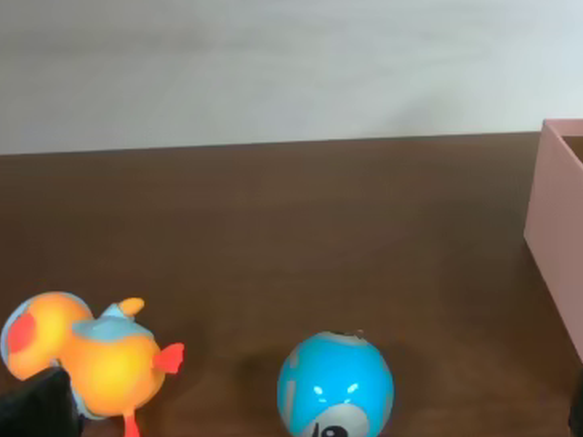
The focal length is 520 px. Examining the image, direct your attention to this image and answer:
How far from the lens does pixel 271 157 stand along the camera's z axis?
0.590 metres

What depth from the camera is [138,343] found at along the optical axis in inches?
11.41

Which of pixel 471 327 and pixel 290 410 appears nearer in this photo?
pixel 290 410

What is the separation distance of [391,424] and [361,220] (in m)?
0.214

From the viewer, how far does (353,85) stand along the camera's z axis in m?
0.584

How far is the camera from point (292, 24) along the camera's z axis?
0.553 meters

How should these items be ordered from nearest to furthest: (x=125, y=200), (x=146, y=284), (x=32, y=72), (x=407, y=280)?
(x=407, y=280) < (x=146, y=284) < (x=125, y=200) < (x=32, y=72)

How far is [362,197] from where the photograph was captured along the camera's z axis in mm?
498

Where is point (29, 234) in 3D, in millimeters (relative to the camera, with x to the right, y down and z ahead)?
(-237, 14, 490)

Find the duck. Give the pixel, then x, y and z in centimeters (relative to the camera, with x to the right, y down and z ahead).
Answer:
[88,360], at (-10.5, 7.4, 28.0)

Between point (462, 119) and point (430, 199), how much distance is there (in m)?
0.164

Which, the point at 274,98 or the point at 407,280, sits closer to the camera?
the point at 407,280

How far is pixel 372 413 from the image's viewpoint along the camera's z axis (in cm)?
24.2

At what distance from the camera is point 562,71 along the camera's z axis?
1.830 ft

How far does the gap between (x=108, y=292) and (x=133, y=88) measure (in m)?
0.286

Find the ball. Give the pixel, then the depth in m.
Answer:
(335, 389), 0.242 m

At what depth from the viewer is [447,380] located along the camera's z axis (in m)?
0.303

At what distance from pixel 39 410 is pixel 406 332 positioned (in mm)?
281

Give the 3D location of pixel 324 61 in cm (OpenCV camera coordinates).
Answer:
(3.7, -17.4, 57.2)
